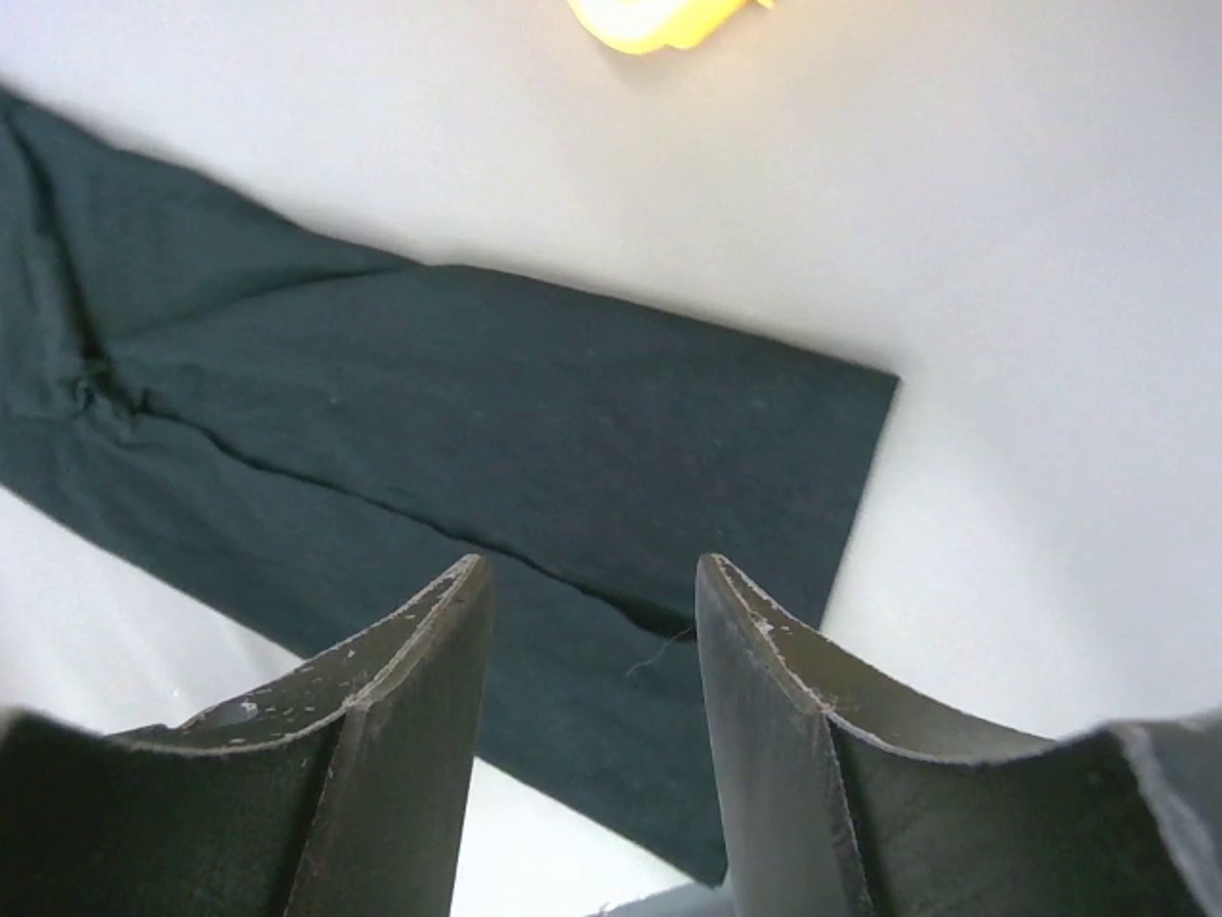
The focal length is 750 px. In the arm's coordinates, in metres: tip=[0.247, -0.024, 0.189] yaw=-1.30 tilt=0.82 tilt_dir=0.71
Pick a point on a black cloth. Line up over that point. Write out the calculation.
Black cloth: at (281, 415)
Going straight down, the gripper lands at: (767, 458)
Offset right in the image ≈ -0.259 m
Offset up in the image ≈ 0.006 m
Image right, in the arm's axes = (cos(yaw), sin(yaw)) = (cos(-1.30), sin(-1.30)) = (0.267, -0.964)
Image up, in the arm's axes = (-sin(yaw), cos(yaw)) = (0.964, 0.267)
Move = offset right * image right + offset up * image up = -0.259 * (0.267, -0.964) + 0.006 * (0.964, 0.267) = (-0.063, 0.251) m
New position = tip + move = (0.247, -0.024) + (-0.063, 0.251) = (0.184, 0.227) m
Distance to move = sqrt((-0.063)^2 + 0.251^2) = 0.259 m
Lined up before the move (within 0.02 m)? 0.259 >= 0.02, so no
